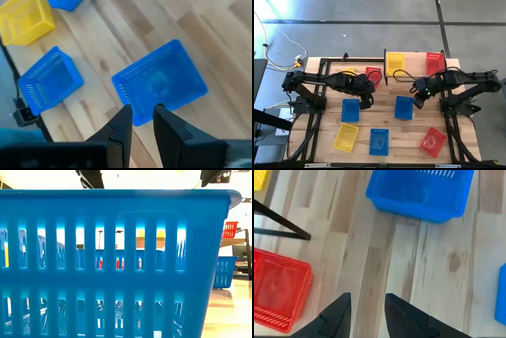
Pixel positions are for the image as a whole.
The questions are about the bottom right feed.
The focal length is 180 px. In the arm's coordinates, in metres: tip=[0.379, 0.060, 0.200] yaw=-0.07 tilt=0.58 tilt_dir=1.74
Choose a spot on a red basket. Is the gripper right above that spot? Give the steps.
Red basket: pixel (263, 288)
Going straight down, the gripper lands at: (379, 306)
Offset right in the image ≈ -0.226 m
Offset up in the image ≈ 0.034 m
Image right, in the arm's axes = (cos(yaw), sin(yaw)) = (cos(-0.07), sin(-0.07)) = (0.998, -0.070)
Image up, in the arm's axes = (-sin(yaw), cos(yaw)) = (0.070, 0.998)
Move = offset right * image right + offset up * image up = -0.226 * (0.998, -0.070) + 0.034 * (0.070, 0.998) = (-0.223, 0.050) m
Target = tip + move = (0.379, 0.060) + (-0.223, 0.050) = (0.156, 0.110) m
Distance to move = sqrt((-0.223)^2 + 0.050^2) = 0.229 m
Lined up (within 0.02 m)? 0.229 >= 0.02, so no
